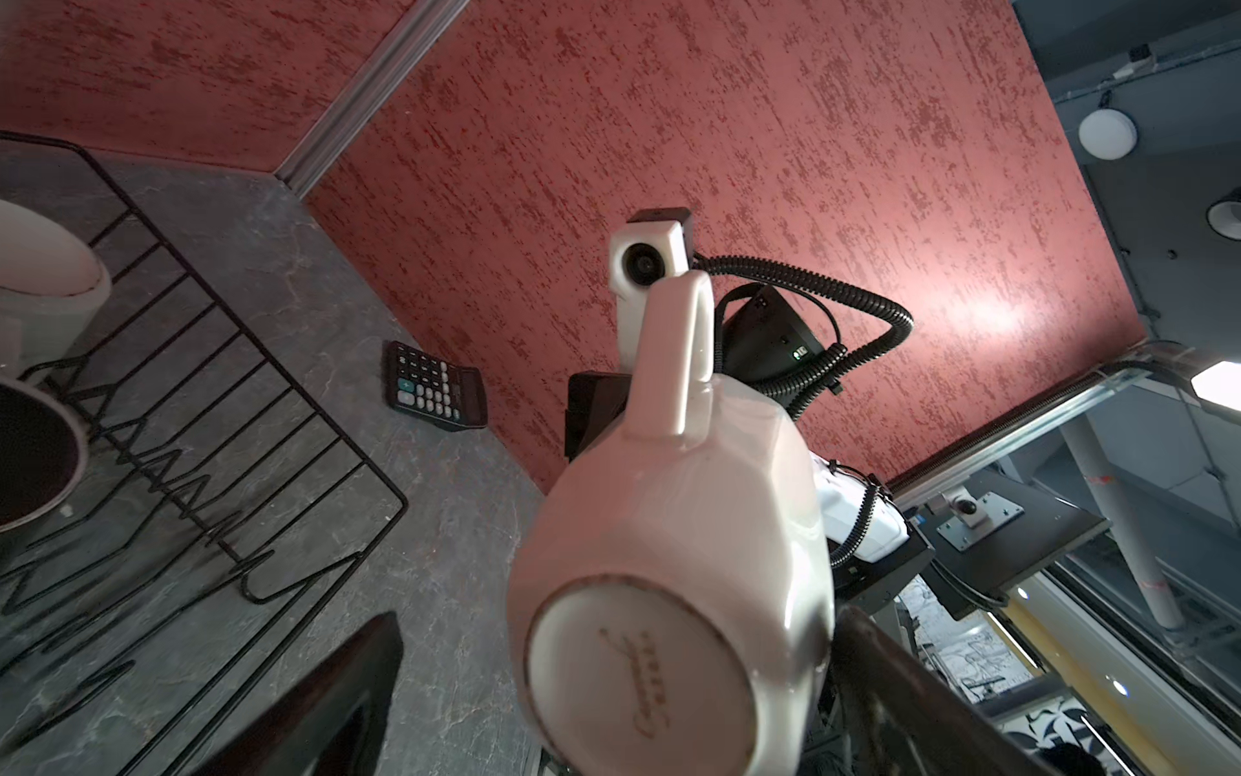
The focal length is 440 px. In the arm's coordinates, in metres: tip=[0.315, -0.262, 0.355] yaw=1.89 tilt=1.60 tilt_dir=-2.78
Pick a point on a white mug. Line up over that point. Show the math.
White mug: at (669, 580)
Going straight down, the gripper lands at: (611, 638)
Error right in the image ~ -0.012 m (measured parallel to the ground, though from here the point appears right of the landing spot)
Error up in the image ~ -0.007 m (measured parallel to the ground, though from here the point appears above the landing spot)
Image right, in the arm's axes = (cos(yaw), sin(yaw)) = (cos(1.89), sin(1.89)) = (-0.314, 0.949)
Image up, in the arm's axes = (-sin(yaw), cos(yaw)) = (-0.949, -0.314)
Move = error right * image right + error up * image up = -0.012 * (-0.314, 0.949) + (-0.007) * (-0.949, -0.314) = (0.010, -0.009) m
New position = tip + move = (0.315, -0.262) + (0.010, -0.009) = (0.325, -0.271) m
Length of the move = sqrt(0.010**2 + (-0.009)**2) = 0.013 m
Lined up before the move (within 0.02 m)? 0.013 < 0.02, so yes
